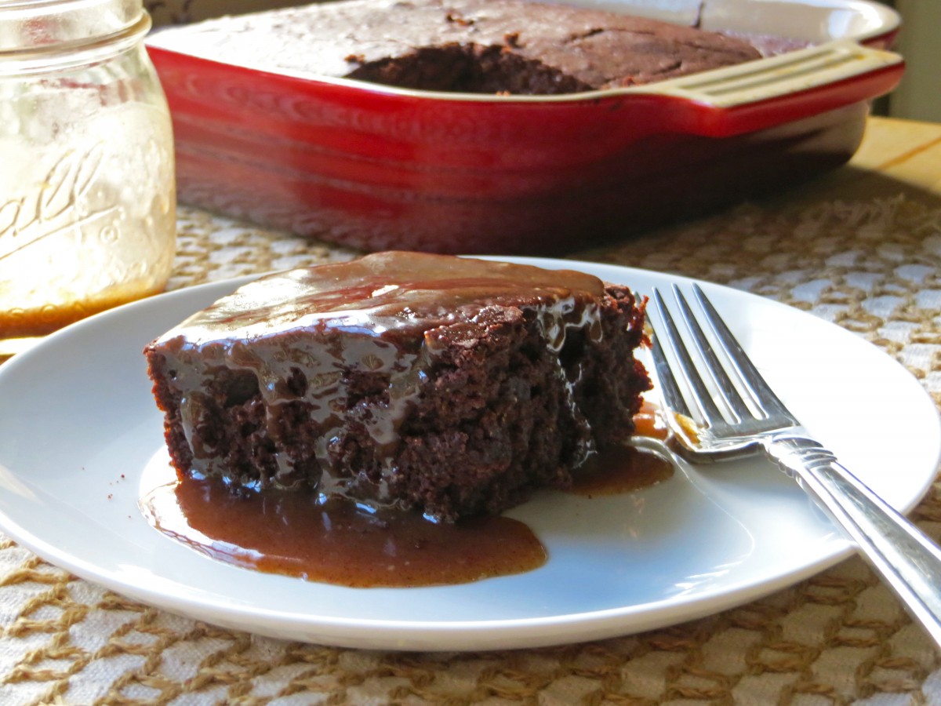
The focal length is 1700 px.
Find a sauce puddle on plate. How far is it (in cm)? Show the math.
Pixel: (370, 529)
Endpoints: (163, 533), (671, 472)
Apparent size = √((671 - 163)² + (533 - 472)²) = 512 px
True size ≈ 10.6 cm
Distance from the camera = focal length × true size / apparent size = 1700 × 10.6 / 512 = 35.2 cm
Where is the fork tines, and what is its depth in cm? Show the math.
Pixel: (711, 371)
Endpoints: (653, 290), (761, 431)
Apparent size = √((761 - 653)² + (431 - 290)²) = 178 px
True size ≈ 4.1 cm
Distance from the camera = focal length × true size / apparent size = 1700 × 4.1 / 178 = 39.2 cm
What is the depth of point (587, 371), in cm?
38.1
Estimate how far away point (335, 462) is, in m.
0.364
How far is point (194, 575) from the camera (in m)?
0.333
